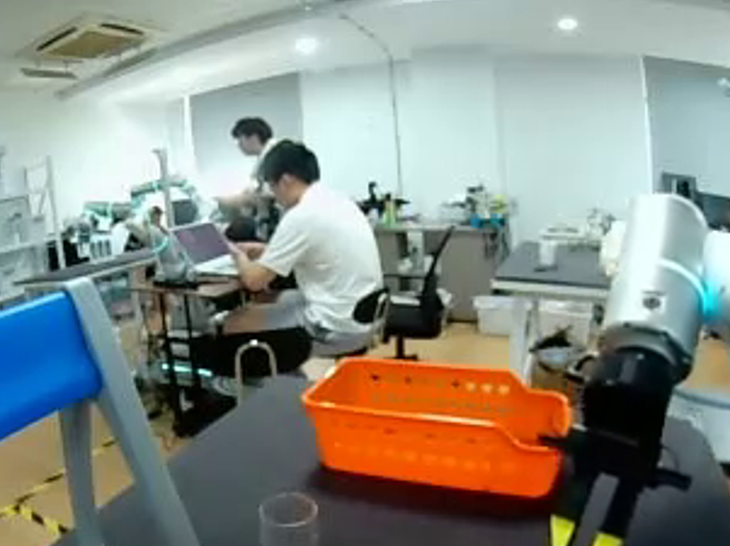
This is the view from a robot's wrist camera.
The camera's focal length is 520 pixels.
**Question:** Tell me which of the surface at 486,105 and the surface at 622,42 sits nearer to the lens.
**Answer:** The surface at 622,42

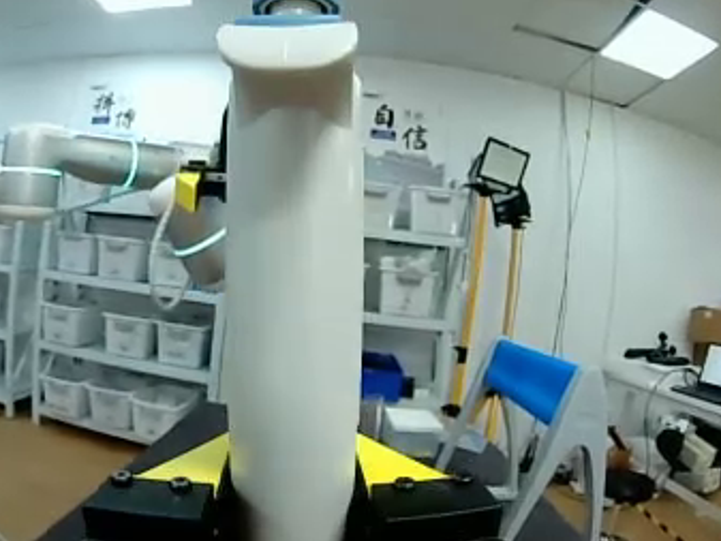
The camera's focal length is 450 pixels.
**Question:** Tell me which of the surface at 617,35 and the surface at 561,161 sits nearer to the lens.
**Answer:** The surface at 617,35

